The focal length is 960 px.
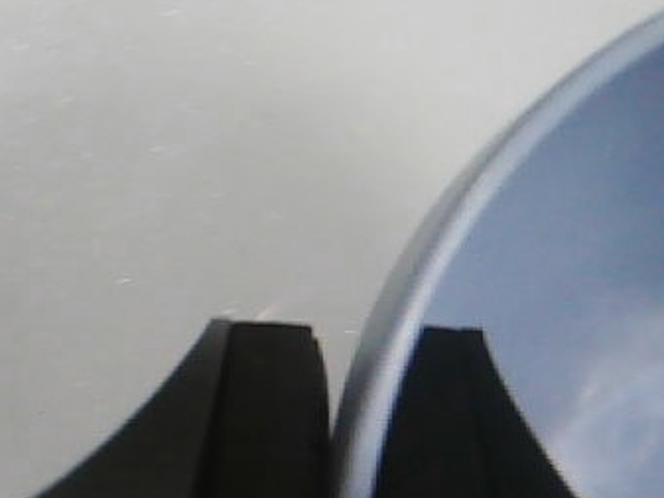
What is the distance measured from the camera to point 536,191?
0.138m

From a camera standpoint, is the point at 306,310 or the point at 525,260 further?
the point at 306,310

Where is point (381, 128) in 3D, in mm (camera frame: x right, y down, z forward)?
(14, -34, 272)

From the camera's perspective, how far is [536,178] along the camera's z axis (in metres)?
0.136

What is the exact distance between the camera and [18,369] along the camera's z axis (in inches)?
9.64

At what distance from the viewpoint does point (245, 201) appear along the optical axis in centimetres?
26.2

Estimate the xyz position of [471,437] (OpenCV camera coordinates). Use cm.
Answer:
(1.4, 1.8, 9.5)

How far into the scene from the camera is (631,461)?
6.40 inches

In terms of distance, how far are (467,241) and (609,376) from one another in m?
0.043

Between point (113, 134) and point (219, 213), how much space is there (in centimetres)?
3.5

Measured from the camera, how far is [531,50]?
0.283 meters

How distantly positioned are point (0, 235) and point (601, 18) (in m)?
0.183

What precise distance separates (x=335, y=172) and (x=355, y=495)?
18.0 cm

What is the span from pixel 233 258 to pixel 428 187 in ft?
0.192

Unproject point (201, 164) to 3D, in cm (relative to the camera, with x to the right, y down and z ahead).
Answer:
(-3.5, -2.3, 26.2)

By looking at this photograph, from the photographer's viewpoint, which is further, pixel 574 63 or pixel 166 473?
pixel 574 63

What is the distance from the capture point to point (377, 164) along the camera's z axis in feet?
0.888

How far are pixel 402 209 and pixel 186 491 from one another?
193mm

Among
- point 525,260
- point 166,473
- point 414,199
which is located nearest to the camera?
point 166,473

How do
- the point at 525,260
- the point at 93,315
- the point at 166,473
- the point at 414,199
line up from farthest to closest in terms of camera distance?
the point at 414,199, the point at 93,315, the point at 525,260, the point at 166,473

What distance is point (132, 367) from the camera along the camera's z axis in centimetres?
25.0

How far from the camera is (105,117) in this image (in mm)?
259
